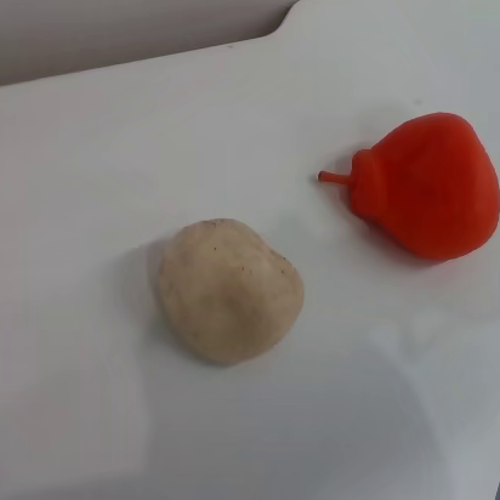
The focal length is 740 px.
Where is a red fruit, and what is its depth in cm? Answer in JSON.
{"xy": [435, 186], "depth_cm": 39.4}
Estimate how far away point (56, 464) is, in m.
0.277
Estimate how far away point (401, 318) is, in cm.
39.5
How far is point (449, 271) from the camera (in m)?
0.432
